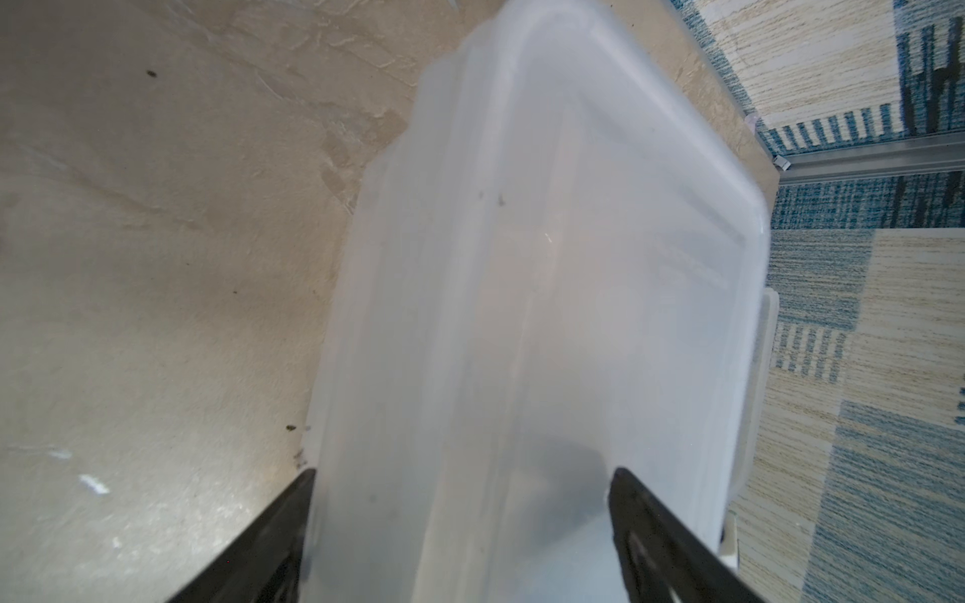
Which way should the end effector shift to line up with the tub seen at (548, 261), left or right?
right
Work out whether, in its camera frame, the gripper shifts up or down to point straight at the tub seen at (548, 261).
up
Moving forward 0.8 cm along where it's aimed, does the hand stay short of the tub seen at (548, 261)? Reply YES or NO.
YES
